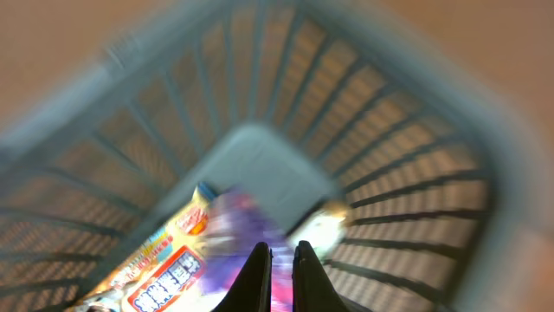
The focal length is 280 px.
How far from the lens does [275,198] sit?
0.427m

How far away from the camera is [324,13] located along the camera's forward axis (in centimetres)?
24.1

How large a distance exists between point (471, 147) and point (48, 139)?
0.317 meters

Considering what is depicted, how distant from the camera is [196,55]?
0.806ft

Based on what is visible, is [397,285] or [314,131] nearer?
[397,285]

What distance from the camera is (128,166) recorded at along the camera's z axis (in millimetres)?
275

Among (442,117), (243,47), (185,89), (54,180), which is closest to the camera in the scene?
(54,180)

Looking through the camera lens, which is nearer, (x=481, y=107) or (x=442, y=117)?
(x=481, y=107)

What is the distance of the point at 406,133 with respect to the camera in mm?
279

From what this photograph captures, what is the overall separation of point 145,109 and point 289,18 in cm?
15.4

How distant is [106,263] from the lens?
0.359 meters

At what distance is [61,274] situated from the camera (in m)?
0.299

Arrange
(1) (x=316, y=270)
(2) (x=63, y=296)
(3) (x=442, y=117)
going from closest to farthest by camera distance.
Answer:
(1) (x=316, y=270) → (3) (x=442, y=117) → (2) (x=63, y=296)

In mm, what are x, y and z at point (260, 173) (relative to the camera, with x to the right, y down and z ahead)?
(-27, 26, 435)

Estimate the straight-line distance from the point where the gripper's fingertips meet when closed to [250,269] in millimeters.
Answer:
24

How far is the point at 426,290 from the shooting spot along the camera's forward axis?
209mm

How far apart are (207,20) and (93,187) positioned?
7.02 inches

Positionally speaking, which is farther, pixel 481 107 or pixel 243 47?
pixel 243 47

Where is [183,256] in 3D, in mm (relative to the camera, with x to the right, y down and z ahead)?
(-119, 125, 353)

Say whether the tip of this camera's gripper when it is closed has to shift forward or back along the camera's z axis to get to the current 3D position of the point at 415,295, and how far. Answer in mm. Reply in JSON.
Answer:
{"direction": "forward", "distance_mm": 119}

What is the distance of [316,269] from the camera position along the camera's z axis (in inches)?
2.84

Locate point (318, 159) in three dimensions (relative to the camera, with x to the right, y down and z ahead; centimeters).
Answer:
(6.2, 0.3, 42.4)

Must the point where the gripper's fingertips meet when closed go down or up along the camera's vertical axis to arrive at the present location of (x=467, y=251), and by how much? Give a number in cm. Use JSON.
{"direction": "down", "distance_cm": 3.5}

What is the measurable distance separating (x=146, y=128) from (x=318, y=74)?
0.179 metres

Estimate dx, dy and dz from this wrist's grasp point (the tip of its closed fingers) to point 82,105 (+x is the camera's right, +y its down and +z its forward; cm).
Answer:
(-12.9, -6.8, 9.1)

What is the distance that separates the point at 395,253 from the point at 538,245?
0.423 meters

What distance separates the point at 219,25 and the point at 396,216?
0.885 ft
